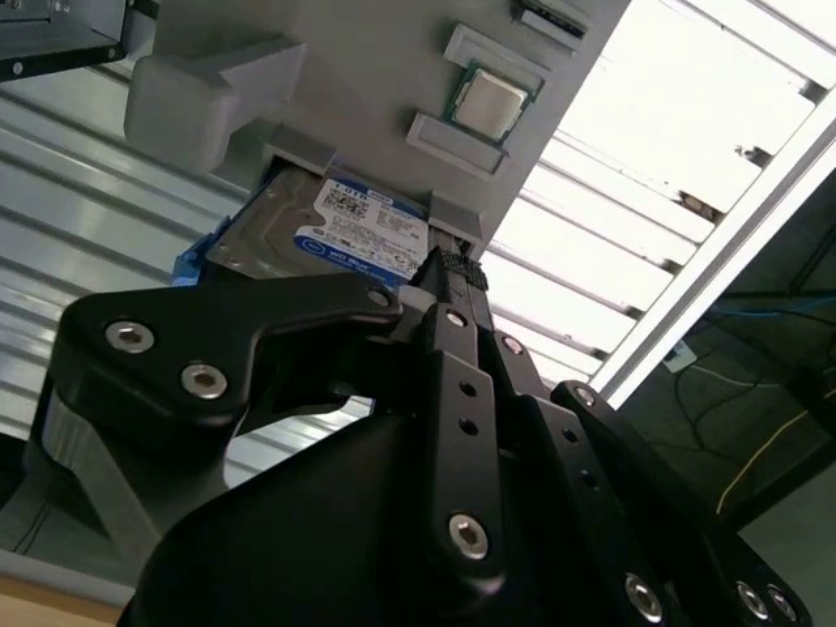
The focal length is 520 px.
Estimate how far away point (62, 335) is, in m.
0.07
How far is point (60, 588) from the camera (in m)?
0.93
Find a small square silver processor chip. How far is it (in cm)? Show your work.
Location: (489, 103)
Edges: (461, 92), (516, 119)
Size in the image = √((516 - 461)² + (119 - 92)²) = 61 px
Real size ≈ 3.3 cm
Distance from the camera = focal length · real size / size in the image = 520 · 3.3 / 61 = 28.1 cm
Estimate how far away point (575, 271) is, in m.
0.34
